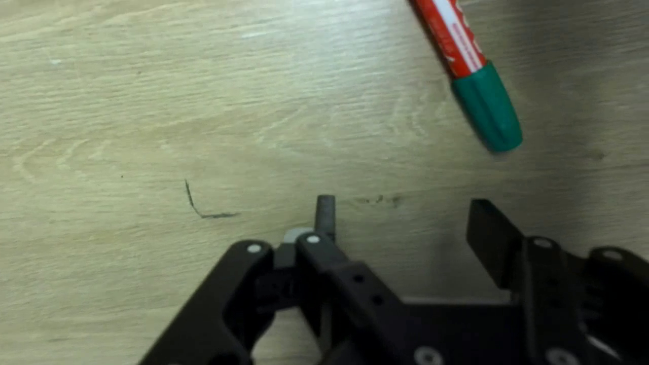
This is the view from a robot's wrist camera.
<question>From this vantage point, how far off is the point at column 293, row 205 in centimetres?</question>
<answer>24.1 cm.</answer>
<question>From this vantage point, how far off is the point at column 21, row 298 in centimetres?</question>
<answer>27.1 cm.</answer>
<question>From this vantage point, how far off is the marker located at column 469, row 71 in centimetres?</question>
<answer>20.3 cm.</answer>
<question>From this vantage point, how far off is the point at column 516, row 22 in centimetres?</question>
<answer>20.4 cm.</answer>
<question>From this vantage point, how far off is the point at column 526, row 140 in centimetres?</question>
<answer>22.5 cm.</answer>
<question>From this vantage point, how far off is the point at column 108, row 83 in centimetres?</question>
<answer>22.1 cm.</answer>
<question>Find the distance between the point at column 464, row 104 and the camera. (in centimetres)</question>
<answer>21.9 cm.</answer>
<question>how far away is the point at column 495, row 174 from the camera in this shot
(in centimetres)</question>
<answer>23.3 cm.</answer>
